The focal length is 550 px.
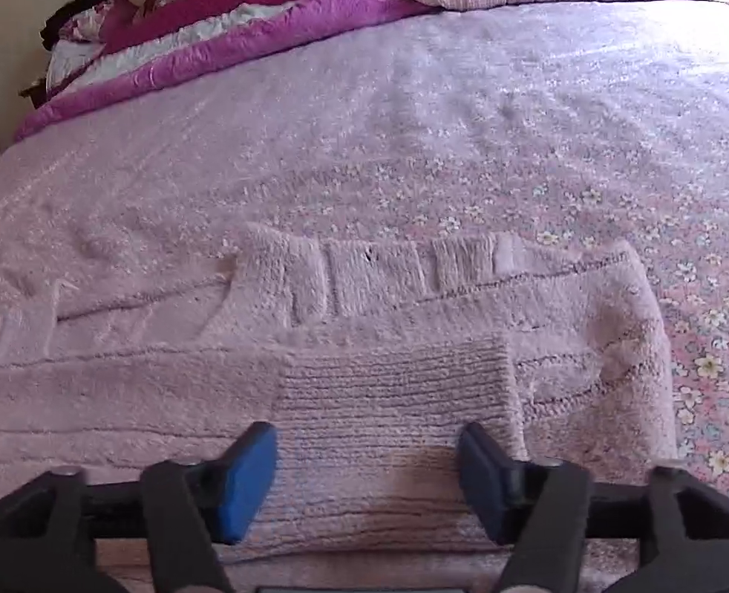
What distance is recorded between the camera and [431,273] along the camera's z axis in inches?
9.92

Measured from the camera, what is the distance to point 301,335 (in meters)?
0.232

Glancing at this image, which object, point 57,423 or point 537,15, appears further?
point 537,15

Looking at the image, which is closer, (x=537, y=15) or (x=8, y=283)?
(x=8, y=283)

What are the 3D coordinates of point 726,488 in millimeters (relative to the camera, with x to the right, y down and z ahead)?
(115, 61, 143)

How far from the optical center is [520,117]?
437 millimetres

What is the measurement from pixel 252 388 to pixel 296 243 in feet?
0.359

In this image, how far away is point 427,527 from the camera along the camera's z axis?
0.462 feet

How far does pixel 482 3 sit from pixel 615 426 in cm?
105.9

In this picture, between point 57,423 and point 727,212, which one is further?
point 727,212

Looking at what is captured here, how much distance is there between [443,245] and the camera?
0.266 metres

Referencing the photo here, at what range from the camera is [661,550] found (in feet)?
0.204

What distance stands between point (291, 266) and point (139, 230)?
18.7cm

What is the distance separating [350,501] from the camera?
15.3cm

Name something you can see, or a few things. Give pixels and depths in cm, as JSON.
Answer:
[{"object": "ribbed cuff", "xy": [404, 391], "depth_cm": 18.1}]

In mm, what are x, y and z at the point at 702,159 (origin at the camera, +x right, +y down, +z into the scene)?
(230, -94, 322)

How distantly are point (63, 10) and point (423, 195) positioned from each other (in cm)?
218.1

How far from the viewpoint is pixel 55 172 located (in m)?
0.742
